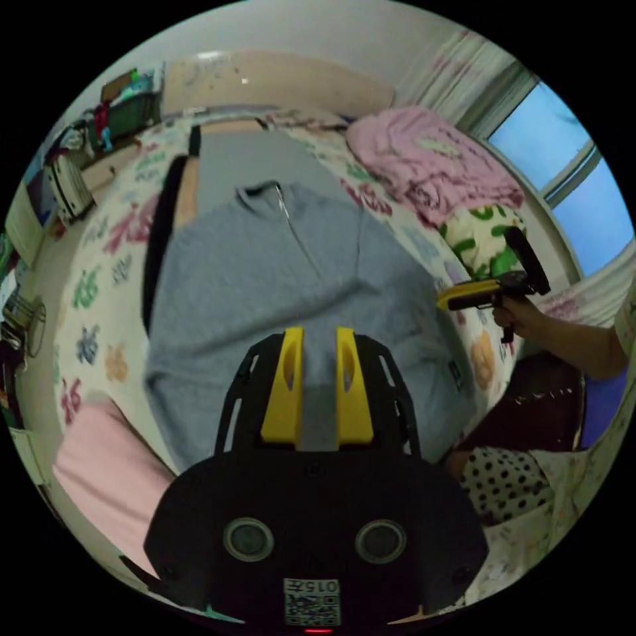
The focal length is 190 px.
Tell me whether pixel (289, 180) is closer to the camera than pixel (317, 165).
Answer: Yep.
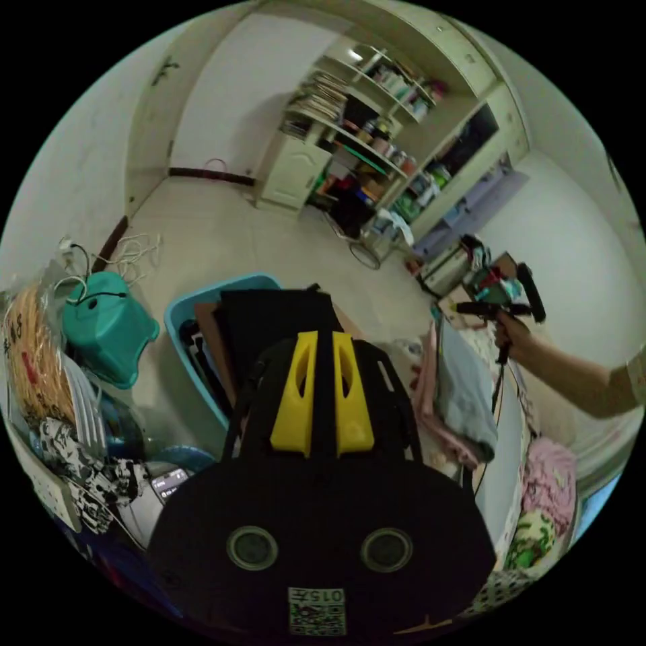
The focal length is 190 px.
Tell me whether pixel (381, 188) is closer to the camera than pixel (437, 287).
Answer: Yep.
